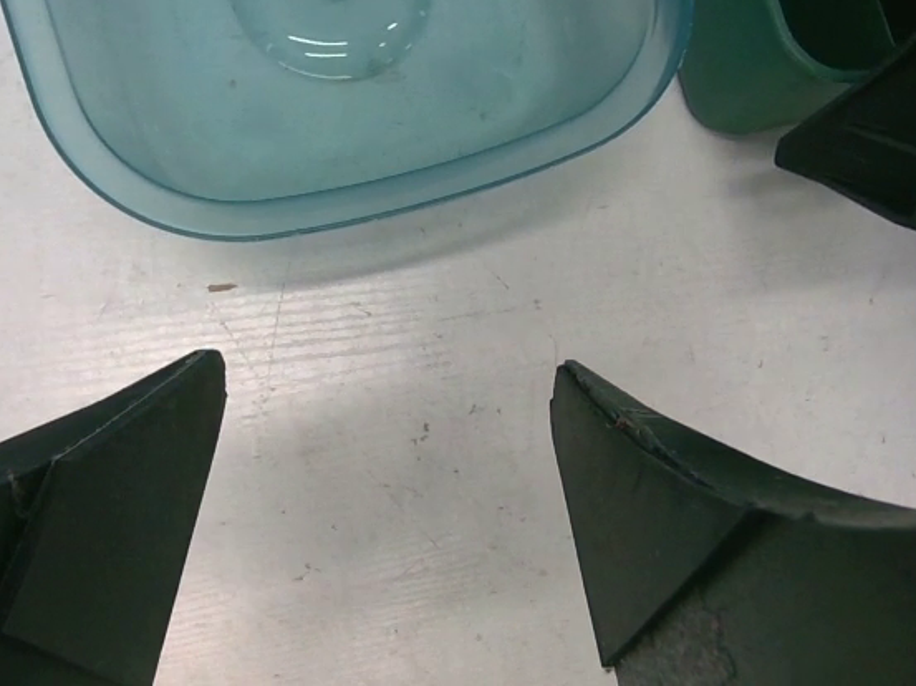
<question>What's the approach distance from the fingertips to the green tray at (802,55)?</question>
<answer>14.7 cm.</answer>
<question>how far left-right is the green tray at (802,55) relative to the hand</question>
<answer>Right: 15.3 cm.</answer>
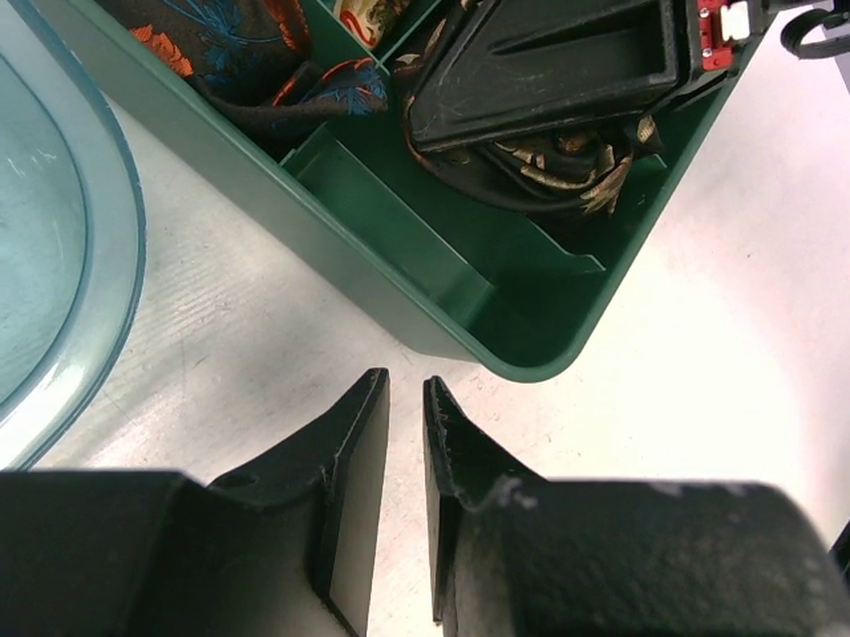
<question>What's the approach distance from the fingertips to the teal bin at (458,275)?</question>
<answer>10.4 cm.</answer>
<question>how far left-right is the teal bin at (458,275) relative to the hand</question>
<answer>Right: 2.2 cm.</answer>
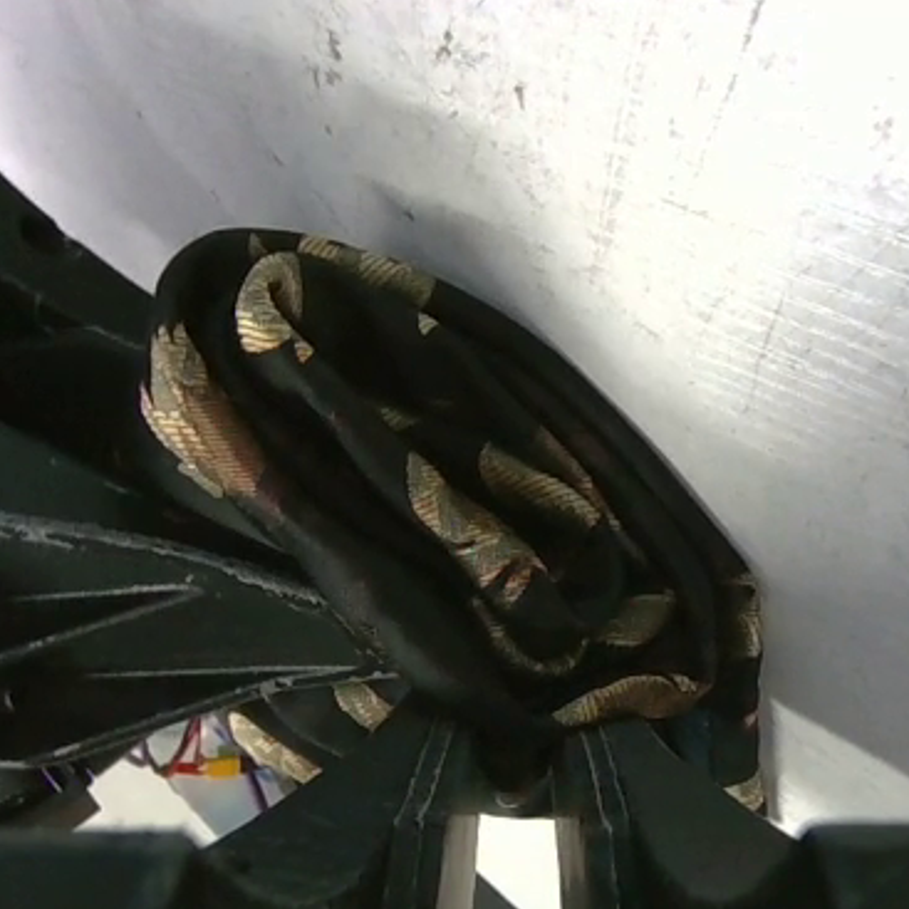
<question>how far left-right is the fabric at (533,580) relative to the hand</question>
<answer>Right: 0.4 cm.</answer>
